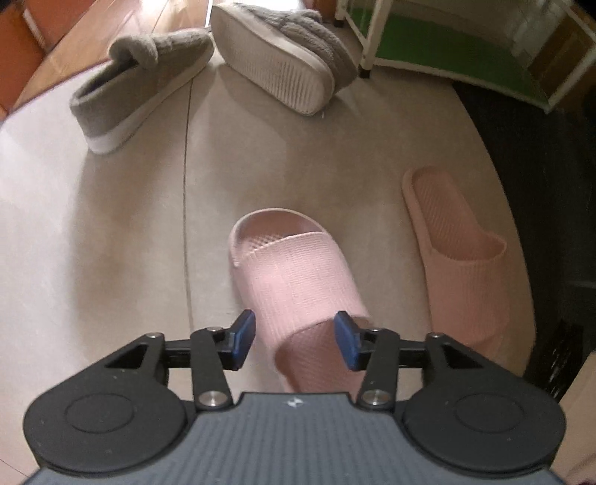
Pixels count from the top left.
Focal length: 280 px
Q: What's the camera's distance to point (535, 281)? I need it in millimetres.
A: 294 millimetres
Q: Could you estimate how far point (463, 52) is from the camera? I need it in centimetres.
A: 30.2 centimetres
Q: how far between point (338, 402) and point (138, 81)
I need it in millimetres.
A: 372 millimetres
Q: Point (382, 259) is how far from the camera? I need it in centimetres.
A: 28.6 centimetres
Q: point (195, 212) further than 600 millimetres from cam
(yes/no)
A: No
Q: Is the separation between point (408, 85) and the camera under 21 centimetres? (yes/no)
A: No
